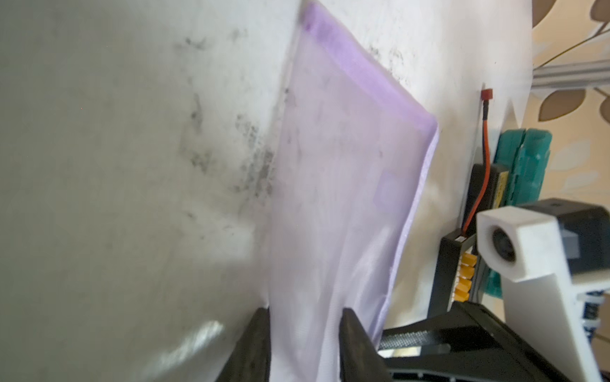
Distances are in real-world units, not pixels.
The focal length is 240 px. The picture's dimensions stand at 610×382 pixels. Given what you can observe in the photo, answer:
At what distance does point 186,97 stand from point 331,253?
90 millimetres

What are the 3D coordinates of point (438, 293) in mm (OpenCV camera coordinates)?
(142, 101, 255)

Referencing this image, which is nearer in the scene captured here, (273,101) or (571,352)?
(273,101)

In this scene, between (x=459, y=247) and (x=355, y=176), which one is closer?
(x=355, y=176)

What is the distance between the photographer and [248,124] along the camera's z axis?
80mm

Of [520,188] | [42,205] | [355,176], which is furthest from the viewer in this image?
[520,188]

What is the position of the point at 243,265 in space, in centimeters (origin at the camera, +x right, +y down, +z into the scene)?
(-2.3, 2.6, 9.0)

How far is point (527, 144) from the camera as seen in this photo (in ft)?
1.100

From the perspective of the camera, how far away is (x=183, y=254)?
0.075m

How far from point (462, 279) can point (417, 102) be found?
0.205 metres

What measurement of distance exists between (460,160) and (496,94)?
13.6 cm

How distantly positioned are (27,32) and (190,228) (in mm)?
52

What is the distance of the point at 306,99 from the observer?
0.297ft

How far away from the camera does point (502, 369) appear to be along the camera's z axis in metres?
0.136

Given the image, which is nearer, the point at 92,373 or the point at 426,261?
the point at 92,373

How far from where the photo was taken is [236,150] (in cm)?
7.9

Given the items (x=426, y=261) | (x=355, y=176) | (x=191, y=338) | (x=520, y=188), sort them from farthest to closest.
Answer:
(x=520, y=188) → (x=426, y=261) → (x=355, y=176) → (x=191, y=338)

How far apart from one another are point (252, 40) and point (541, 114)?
729mm

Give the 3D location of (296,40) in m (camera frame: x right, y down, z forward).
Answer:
(-0.003, -0.050, 0.084)

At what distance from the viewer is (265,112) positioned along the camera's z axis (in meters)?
0.083

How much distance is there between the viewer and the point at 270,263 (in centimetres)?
9.7

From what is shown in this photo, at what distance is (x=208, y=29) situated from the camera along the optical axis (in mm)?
66

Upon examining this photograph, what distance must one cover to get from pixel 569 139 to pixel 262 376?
730 millimetres
